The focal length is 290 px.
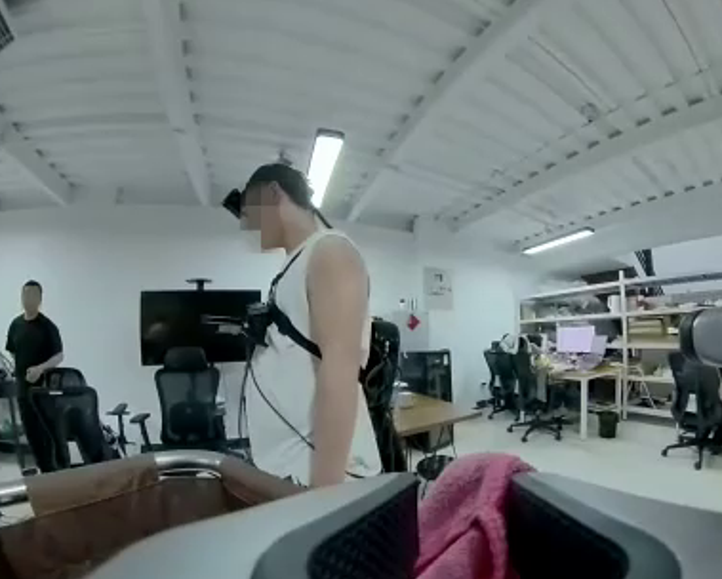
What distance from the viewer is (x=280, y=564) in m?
0.049

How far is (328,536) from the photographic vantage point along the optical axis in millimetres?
58

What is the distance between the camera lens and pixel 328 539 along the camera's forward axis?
0.187 feet

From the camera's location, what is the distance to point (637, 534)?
3.0 cm

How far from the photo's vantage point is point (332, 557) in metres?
0.056
